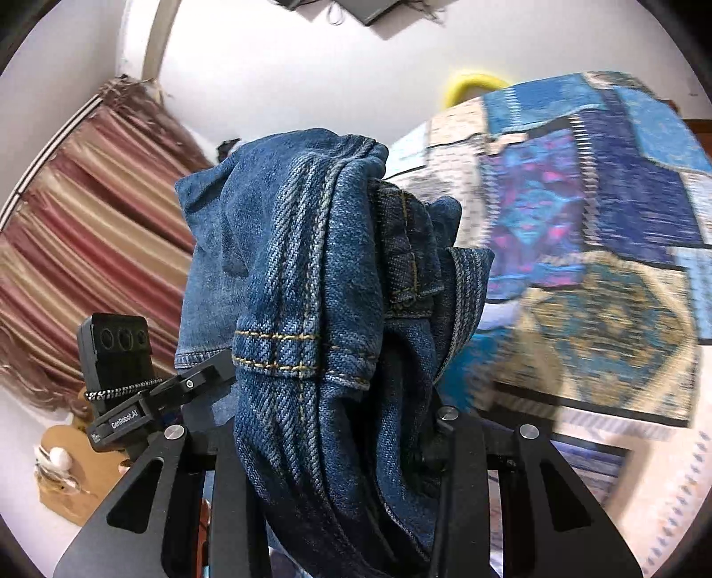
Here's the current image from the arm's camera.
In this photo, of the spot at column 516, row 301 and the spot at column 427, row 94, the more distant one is the spot at column 427, row 94.
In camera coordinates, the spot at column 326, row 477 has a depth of 62 millimeters.
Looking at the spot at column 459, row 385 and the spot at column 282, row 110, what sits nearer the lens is the spot at column 459, row 385.
